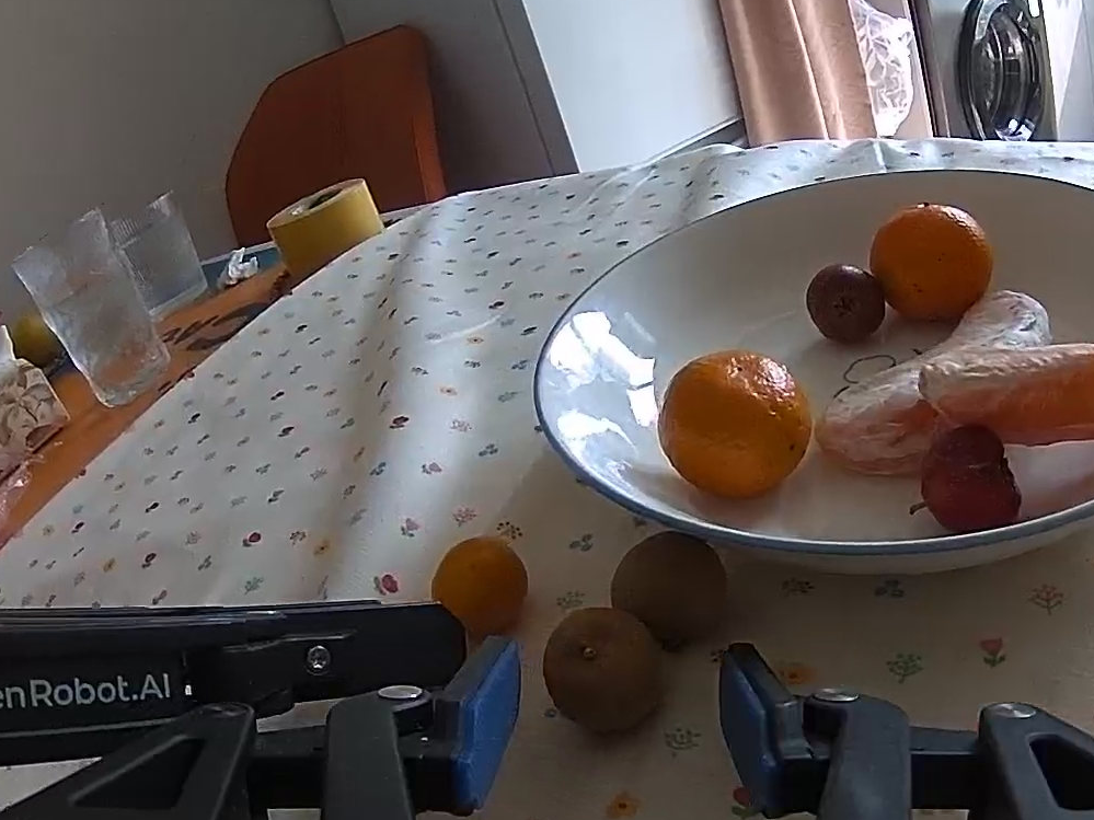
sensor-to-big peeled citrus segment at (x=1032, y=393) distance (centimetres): 17.2
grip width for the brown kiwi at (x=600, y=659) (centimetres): 2.5
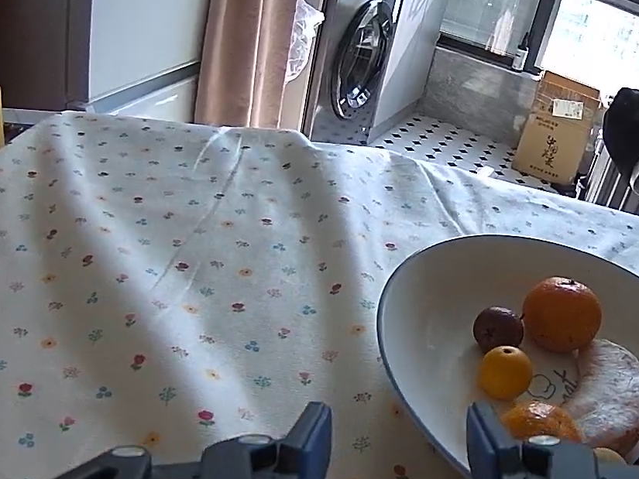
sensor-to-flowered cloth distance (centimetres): 28.5
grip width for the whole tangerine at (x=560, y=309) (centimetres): 4.5
